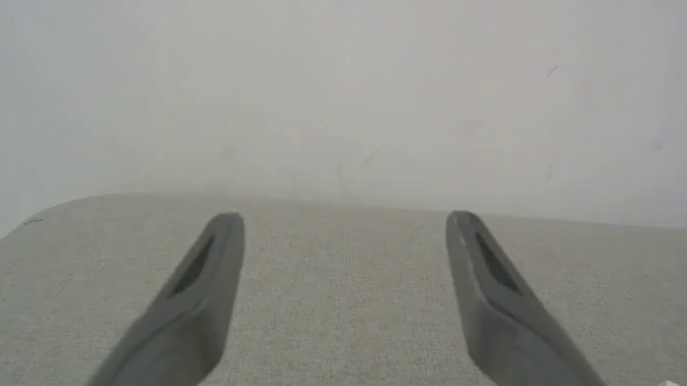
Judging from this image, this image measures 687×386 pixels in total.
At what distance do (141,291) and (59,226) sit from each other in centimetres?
15.7

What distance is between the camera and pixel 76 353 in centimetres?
30.1

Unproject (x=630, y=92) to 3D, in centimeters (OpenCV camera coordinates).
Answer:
(33.5, -11.7, 55.8)

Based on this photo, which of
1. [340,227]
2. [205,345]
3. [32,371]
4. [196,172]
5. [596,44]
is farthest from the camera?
[196,172]

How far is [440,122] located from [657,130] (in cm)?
26.3

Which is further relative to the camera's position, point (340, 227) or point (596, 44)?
point (596, 44)

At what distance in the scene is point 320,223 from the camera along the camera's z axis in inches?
17.21

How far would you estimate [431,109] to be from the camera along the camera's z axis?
583 millimetres

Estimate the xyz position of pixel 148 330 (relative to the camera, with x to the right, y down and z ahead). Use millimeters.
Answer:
(-28, 20, 75)

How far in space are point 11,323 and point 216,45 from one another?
35.0 cm

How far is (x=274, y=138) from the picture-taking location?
2.016 ft

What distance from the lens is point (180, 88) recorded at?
589 millimetres

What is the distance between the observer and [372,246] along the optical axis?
40.5 centimetres

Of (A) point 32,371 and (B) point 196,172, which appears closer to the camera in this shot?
(A) point 32,371

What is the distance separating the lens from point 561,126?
1.917ft

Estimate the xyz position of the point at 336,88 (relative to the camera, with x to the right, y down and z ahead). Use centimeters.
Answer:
(-0.8, -12.2, 57.7)

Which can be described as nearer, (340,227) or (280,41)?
(340,227)

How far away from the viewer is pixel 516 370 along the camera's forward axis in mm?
72

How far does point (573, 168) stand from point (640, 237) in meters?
0.19

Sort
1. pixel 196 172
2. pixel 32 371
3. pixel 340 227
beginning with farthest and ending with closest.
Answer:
pixel 196 172 > pixel 340 227 > pixel 32 371

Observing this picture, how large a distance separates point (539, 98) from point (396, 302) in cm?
35.3

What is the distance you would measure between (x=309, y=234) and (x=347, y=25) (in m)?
0.25

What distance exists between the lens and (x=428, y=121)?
0.59m
